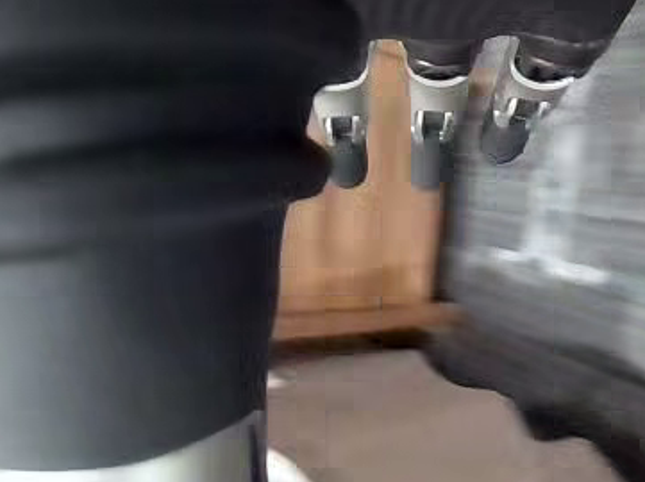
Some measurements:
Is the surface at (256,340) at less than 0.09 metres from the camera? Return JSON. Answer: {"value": true}
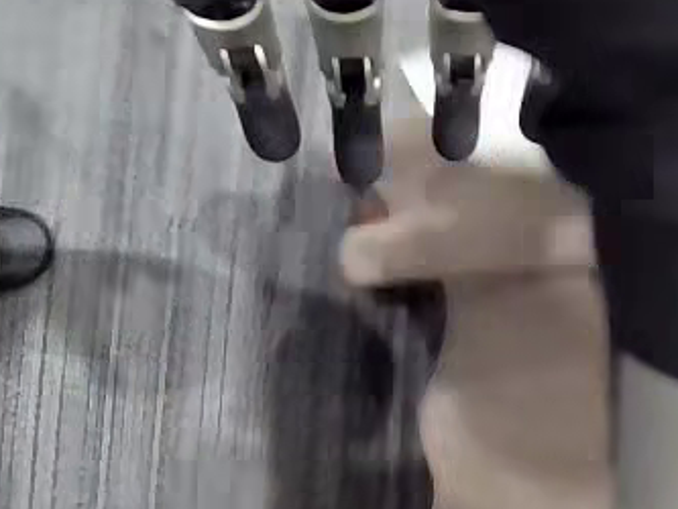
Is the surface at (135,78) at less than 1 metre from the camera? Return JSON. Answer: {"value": true}
